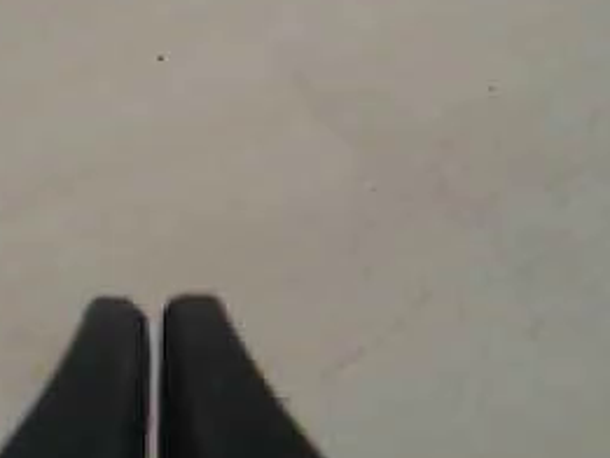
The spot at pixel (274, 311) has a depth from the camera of 378 mm.
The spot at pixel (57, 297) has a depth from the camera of 409 mm.
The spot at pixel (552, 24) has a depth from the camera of 467 mm.
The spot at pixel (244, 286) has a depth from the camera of 391 mm.
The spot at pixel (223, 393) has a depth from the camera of 97 mm.
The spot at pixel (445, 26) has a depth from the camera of 484 mm.
